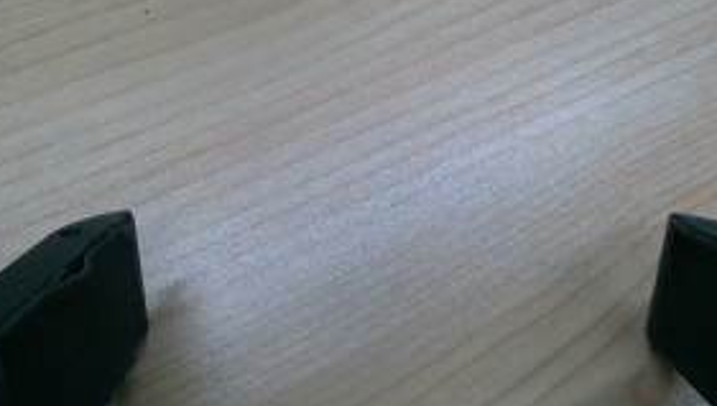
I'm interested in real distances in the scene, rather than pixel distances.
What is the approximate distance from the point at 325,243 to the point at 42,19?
89mm

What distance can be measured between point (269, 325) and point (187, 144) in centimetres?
4.3

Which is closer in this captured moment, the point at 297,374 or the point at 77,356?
the point at 77,356

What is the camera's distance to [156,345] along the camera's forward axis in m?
0.095

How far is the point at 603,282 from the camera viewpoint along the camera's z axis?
0.103m

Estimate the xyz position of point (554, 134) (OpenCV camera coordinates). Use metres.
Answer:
(0.041, -0.015, 0.118)

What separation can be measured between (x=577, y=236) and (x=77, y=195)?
3.86 inches

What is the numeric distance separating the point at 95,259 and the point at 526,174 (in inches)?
3.21

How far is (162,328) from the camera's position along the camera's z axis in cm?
9.6

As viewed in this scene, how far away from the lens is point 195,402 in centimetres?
9.1

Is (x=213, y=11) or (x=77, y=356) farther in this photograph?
(x=213, y=11)

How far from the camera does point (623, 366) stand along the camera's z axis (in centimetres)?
9.6

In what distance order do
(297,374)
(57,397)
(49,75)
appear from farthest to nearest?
(49,75), (297,374), (57,397)

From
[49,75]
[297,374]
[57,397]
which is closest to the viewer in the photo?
[57,397]

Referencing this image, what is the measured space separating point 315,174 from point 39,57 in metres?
0.071

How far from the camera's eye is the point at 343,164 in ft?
0.369

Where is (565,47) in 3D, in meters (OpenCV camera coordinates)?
(0.048, -0.036, 0.129)

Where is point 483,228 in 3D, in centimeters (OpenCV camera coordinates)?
(2.4, 0.5, 10.7)

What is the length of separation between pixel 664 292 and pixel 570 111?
49 millimetres

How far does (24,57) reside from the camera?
123mm

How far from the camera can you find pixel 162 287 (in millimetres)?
100

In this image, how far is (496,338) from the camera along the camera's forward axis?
9.8 cm

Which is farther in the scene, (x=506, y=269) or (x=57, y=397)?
(x=506, y=269)
